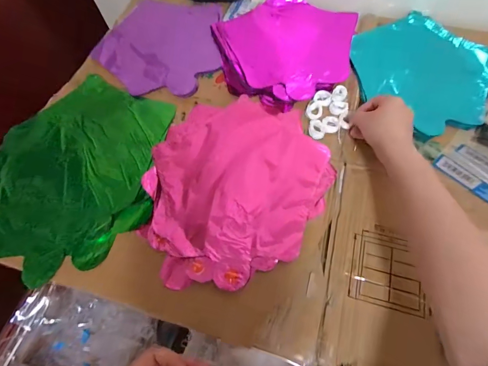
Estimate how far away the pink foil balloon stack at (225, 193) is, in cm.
41.4
